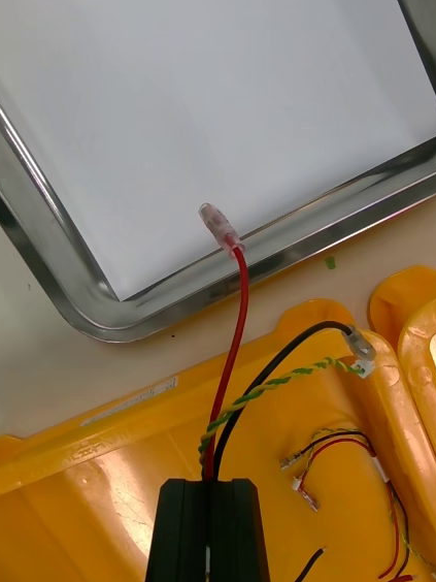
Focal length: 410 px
Query: At what distance from the camera does the spot at (90, 563) appear? Roughly is fine.
Result: I'd say 13 inches.
Query: Please give distance of the spot at (90, 563) from the tray located at (33, 241). Roughly is fine.
Result: I'd say 11 inches.
Query: What's the z-distance of the tray located at (33, 241) from the camera? Roughly is fine.
Result: Estimated at 9 inches.
Query: Give me the depth of the spot at (425, 578). Roughly is fine.
Result: Looks like 13 inches.
Query: Between the spot at (407, 3) and the spot at (85, 472), which is further from where the shot was taken?
Result: Looks like the spot at (85, 472).
Query: Could you check if the spot at (288, 556) is closer to the camera than 27 inches? (yes/no)
Result: yes
Query: 12 inches: is the spot at (186, 123) farther than that from the camera? (yes/no)
Result: no
Query: distance camera the spot at (152, 431)
Roughly is fine.
Result: I'd say 8 inches.
